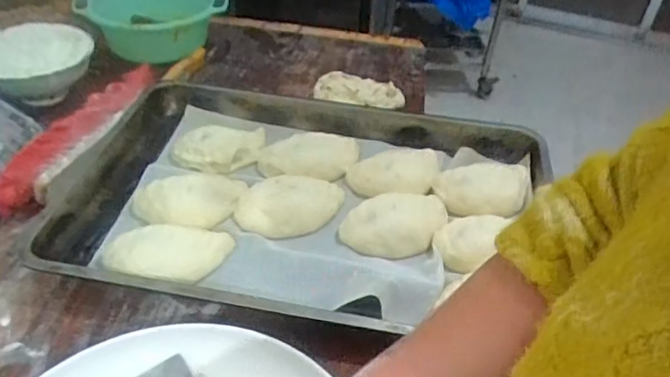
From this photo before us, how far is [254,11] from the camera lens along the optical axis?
6.105ft

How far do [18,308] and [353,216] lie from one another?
37.1 centimetres

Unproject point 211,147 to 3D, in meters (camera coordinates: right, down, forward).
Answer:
(-0.161, -0.053, 0.740)

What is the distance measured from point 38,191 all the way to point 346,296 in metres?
0.40

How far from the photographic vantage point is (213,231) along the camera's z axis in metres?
0.66

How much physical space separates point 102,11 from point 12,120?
0.31 metres

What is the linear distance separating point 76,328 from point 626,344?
54.5 cm

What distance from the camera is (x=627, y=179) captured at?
295 mm

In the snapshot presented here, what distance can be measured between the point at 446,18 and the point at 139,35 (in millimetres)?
1566

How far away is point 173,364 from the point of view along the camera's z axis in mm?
521

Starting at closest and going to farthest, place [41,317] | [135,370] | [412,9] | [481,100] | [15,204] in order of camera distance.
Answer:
[135,370], [41,317], [15,204], [412,9], [481,100]

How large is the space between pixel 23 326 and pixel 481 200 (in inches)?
21.58

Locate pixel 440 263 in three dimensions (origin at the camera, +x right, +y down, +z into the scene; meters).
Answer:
(0.123, 0.088, 0.662)

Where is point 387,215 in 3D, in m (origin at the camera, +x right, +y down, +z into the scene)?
(0.062, 0.032, 0.667)

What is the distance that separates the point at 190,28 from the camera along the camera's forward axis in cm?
89.7

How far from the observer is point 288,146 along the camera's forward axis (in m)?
0.74

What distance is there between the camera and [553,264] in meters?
0.30

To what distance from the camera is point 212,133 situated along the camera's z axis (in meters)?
0.74

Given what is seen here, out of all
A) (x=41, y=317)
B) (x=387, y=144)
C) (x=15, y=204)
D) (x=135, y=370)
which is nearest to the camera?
(x=135, y=370)

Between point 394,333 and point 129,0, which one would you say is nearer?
point 394,333

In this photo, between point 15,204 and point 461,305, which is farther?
point 15,204

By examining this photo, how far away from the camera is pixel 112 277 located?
0.57 m

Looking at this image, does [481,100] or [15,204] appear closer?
[15,204]
